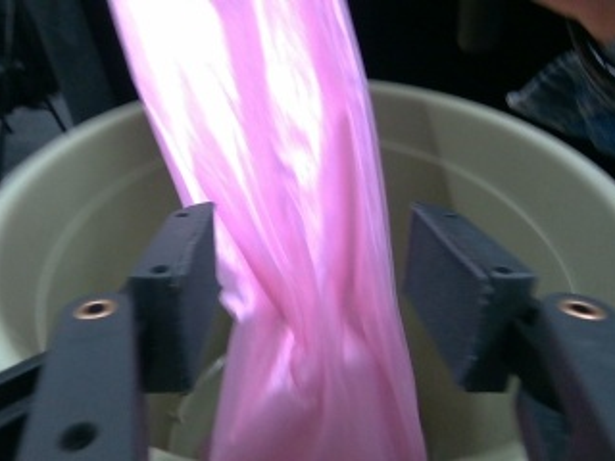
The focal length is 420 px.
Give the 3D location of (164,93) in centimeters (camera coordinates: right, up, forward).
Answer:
(-5.6, 5.4, 15.9)

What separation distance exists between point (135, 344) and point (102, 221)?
0.148m

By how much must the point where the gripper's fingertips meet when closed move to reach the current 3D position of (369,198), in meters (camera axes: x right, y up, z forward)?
(0.020, 0.014, 0.041)

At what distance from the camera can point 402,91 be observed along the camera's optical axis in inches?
8.89

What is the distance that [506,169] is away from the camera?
7.61 inches

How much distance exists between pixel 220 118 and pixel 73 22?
1408 mm

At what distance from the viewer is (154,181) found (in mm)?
219

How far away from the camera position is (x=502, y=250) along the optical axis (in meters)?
0.083

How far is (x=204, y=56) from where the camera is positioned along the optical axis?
0.528ft

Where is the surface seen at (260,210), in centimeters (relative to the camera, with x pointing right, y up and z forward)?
(-1.8, 0.8, 15.6)

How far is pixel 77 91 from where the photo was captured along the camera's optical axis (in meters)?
1.338

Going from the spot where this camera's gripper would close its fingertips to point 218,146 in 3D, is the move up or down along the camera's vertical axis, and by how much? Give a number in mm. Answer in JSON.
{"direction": "up", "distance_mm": 34}

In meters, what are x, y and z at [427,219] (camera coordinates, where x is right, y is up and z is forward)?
(0.027, 0.002, 0.097)

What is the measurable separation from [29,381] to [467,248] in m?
0.082

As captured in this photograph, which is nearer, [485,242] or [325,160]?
[485,242]

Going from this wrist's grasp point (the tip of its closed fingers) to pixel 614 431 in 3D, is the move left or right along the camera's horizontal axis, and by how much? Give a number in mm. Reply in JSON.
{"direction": "right", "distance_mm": 32}

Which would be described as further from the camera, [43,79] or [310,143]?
[43,79]

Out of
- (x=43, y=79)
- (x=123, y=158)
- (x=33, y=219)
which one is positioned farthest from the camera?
(x=43, y=79)

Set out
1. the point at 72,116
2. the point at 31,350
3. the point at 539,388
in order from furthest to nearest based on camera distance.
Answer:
1. the point at 72,116
2. the point at 31,350
3. the point at 539,388

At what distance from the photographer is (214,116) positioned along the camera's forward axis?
0.525ft

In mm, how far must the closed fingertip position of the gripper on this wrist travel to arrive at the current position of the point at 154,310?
50

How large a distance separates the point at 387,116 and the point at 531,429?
18.8 cm

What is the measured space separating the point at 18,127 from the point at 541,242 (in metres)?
2.550

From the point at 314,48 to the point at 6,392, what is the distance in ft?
0.475

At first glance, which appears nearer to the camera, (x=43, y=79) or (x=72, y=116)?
(x=72, y=116)

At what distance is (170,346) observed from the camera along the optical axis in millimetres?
77

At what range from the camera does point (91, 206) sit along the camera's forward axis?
18.2cm
